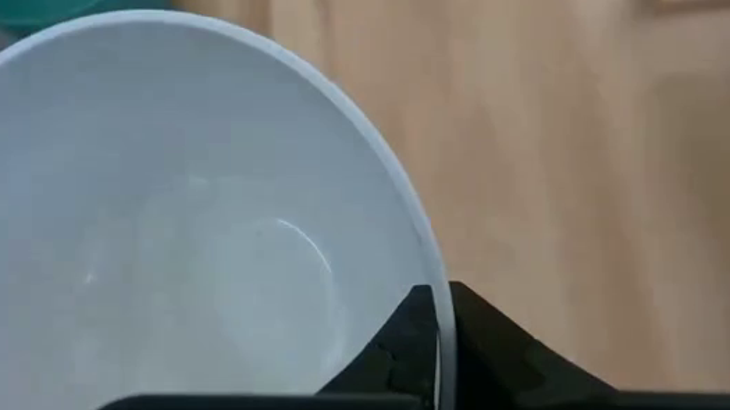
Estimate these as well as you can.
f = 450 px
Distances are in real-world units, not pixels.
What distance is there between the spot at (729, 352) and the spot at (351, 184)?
26.5 centimetres
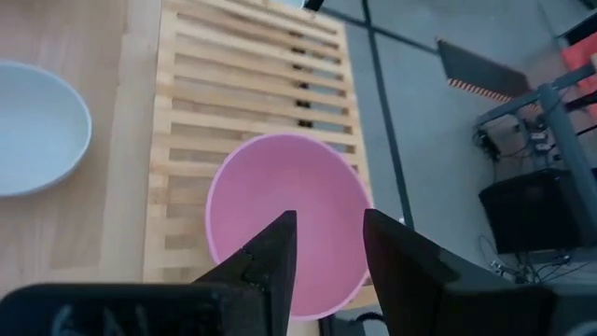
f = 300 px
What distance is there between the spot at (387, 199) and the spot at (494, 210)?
93.9 centimetres
